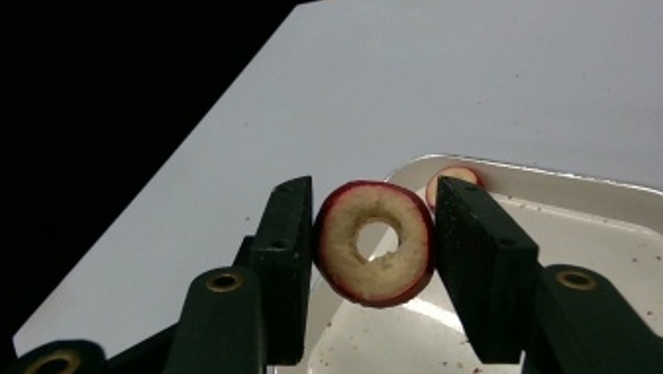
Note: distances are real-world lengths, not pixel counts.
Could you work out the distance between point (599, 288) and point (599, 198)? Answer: about 13.4 cm
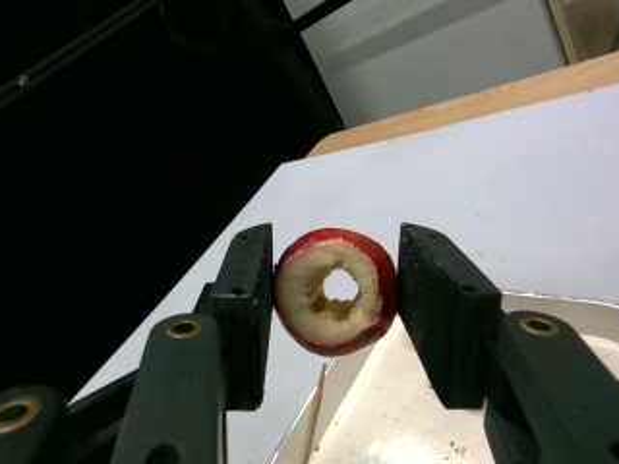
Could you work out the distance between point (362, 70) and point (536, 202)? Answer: about 154.7 cm
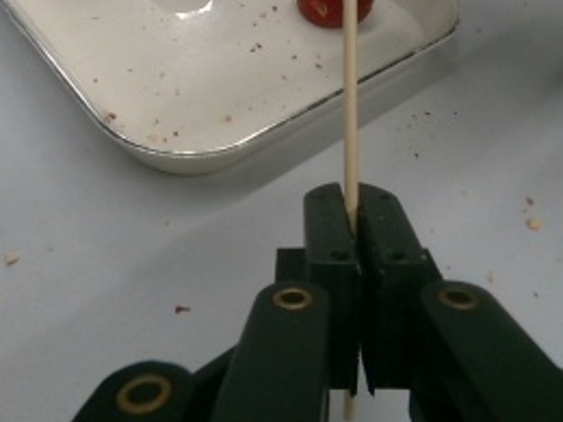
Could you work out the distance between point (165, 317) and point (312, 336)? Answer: about 6.9 cm
